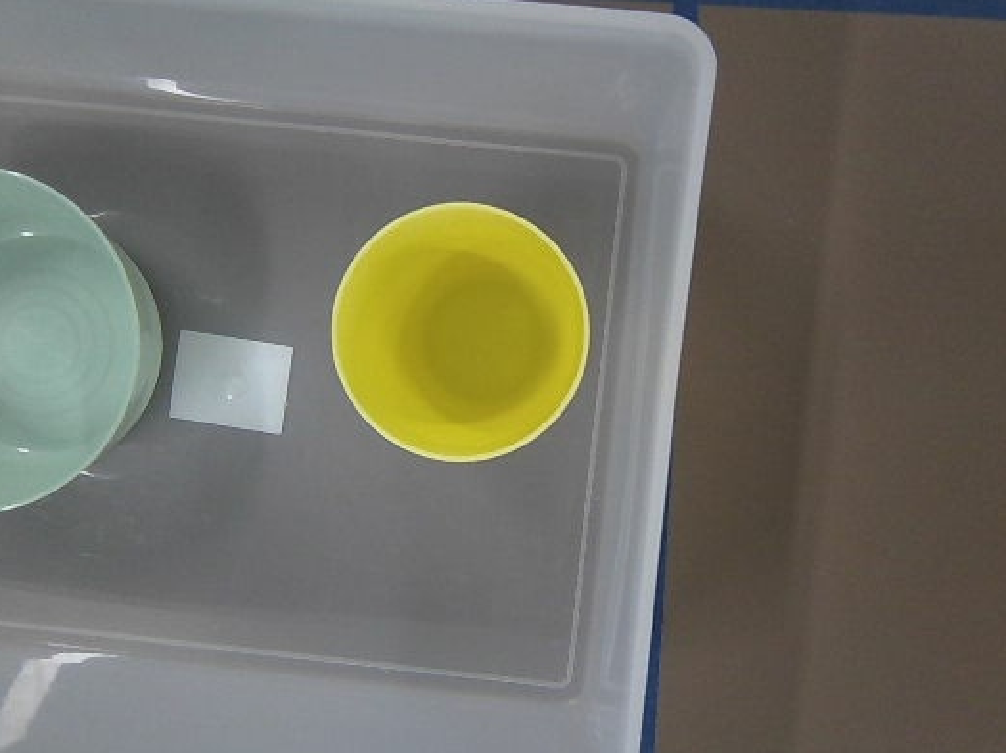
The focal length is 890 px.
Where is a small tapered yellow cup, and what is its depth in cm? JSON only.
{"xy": [464, 330], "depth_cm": 34.2}
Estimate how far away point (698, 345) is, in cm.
34.4
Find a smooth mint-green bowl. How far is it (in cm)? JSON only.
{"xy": [20, 338], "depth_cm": 34.8}
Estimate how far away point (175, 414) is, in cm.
35.0
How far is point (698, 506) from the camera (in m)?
0.346
